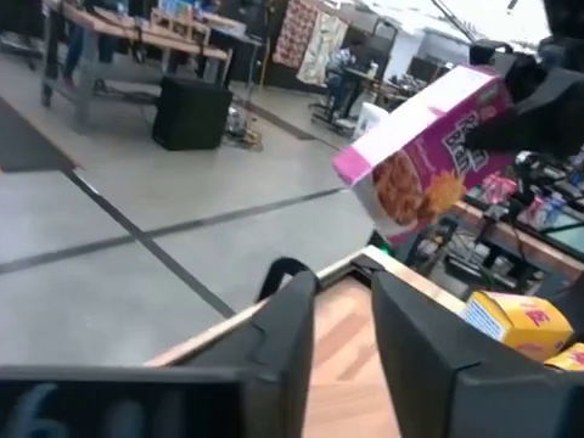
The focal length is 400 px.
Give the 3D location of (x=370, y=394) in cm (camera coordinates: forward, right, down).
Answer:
(34.2, 6.9, 15.5)

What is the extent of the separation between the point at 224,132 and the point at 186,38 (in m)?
0.93

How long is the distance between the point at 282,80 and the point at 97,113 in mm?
3230

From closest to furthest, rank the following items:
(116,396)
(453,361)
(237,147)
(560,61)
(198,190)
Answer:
(116,396)
(453,361)
(560,61)
(198,190)
(237,147)

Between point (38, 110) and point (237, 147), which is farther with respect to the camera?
point (237, 147)

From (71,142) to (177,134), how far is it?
844 mm

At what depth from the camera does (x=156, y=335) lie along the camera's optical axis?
5.520ft

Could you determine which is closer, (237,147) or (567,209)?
(567,209)

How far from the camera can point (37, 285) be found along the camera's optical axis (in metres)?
1.73

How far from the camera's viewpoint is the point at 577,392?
35 millimetres

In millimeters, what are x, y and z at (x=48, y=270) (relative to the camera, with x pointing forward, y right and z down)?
(1831, -1102, 235)

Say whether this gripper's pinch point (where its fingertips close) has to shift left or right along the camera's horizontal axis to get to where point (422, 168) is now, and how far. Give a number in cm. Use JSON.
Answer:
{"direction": "right", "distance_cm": 7.2}

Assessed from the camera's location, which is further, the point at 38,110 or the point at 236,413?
the point at 38,110

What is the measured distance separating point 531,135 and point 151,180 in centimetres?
300.3

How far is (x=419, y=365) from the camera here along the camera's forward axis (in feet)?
0.23

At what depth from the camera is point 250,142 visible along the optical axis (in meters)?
4.50

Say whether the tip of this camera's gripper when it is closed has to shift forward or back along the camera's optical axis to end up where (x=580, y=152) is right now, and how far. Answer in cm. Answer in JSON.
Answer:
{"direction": "forward", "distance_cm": 14.8}

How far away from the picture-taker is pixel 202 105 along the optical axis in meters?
3.63

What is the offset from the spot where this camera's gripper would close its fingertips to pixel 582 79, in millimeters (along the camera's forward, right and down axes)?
(129, 167, -108)

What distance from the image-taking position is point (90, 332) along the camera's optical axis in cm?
159.1

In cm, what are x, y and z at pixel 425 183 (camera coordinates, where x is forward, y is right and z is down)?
(26.6, 9.2, -2.5)

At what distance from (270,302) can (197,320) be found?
1.87 meters

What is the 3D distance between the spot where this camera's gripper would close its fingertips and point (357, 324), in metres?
0.59

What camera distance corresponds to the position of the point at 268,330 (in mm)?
70

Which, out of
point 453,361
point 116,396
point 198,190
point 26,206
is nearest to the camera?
point 116,396

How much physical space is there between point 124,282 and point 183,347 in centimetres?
157.4

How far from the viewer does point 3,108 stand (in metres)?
3.21
